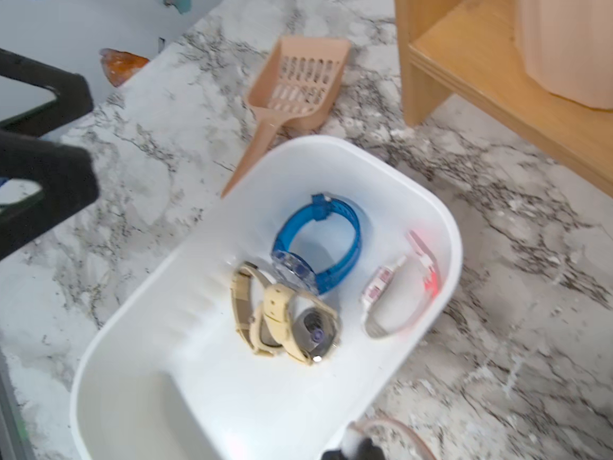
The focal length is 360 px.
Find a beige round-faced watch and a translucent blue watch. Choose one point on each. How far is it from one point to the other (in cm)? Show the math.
Beige round-faced watch: pixel (309, 336), depth ~ 24.8 cm
Translucent blue watch: pixel (295, 272), depth ~ 25.1 cm
Offset across the image ~ 4.2 cm
Depth offset = 25.1 - 24.8 = 0.3 cm
Straight-line distance = sqrt(offset across the image**2 + depth offset**2) = sqrt(4.2**2 + 0.3**2) = 4.2 cm
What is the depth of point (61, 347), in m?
0.315
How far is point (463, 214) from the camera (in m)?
0.279
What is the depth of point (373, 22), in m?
0.388
